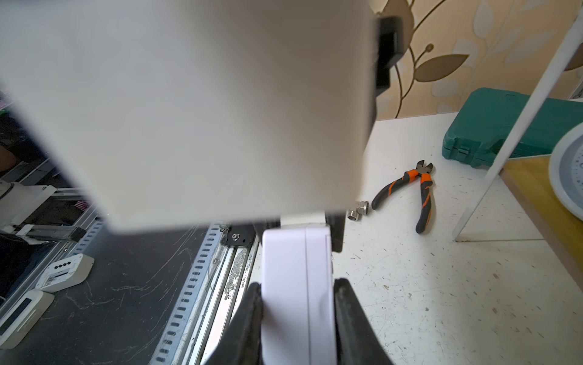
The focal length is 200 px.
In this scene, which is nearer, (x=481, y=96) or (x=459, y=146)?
(x=459, y=146)

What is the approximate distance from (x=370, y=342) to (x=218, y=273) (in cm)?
37.7

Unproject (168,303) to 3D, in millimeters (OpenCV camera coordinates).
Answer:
(-231, 208, 365)

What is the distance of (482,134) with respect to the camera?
1.229 feet

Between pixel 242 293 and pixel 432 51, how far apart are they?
2.075 feet

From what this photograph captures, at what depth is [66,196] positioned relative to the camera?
657mm

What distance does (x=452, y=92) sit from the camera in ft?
1.76

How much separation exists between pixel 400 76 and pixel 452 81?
0.424ft

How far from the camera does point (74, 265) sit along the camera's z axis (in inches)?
17.44

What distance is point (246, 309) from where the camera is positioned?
7.9 centimetres

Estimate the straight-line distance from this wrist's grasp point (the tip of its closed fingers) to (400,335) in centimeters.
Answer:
26.4

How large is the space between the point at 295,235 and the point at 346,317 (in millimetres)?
32

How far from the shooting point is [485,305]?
26.8 cm

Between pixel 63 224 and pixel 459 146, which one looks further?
pixel 63 224

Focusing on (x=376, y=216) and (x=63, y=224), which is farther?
(x=63, y=224)

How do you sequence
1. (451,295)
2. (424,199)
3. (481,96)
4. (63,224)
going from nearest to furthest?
(451,295), (424,199), (481,96), (63,224)

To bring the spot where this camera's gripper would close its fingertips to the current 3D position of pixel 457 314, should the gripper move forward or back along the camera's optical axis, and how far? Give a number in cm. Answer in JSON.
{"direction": "forward", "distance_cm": 17.4}

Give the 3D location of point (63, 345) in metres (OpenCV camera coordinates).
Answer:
(-0.417, 0.276, 0.365)

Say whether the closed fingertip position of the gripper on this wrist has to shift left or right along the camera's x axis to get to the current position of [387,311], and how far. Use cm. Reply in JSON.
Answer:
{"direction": "right", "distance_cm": 12.8}

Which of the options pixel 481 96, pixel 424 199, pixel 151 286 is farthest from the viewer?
pixel 481 96

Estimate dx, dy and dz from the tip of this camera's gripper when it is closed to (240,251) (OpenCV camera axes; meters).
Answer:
(-0.111, 0.082, 0.304)

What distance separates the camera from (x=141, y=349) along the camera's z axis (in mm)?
329

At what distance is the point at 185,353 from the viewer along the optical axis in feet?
1.03

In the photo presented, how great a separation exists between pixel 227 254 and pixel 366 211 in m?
0.28

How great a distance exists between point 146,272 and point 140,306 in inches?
2.37

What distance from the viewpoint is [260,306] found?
0.08 m

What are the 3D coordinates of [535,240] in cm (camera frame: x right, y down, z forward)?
(35.0, 8.5, 29.8)
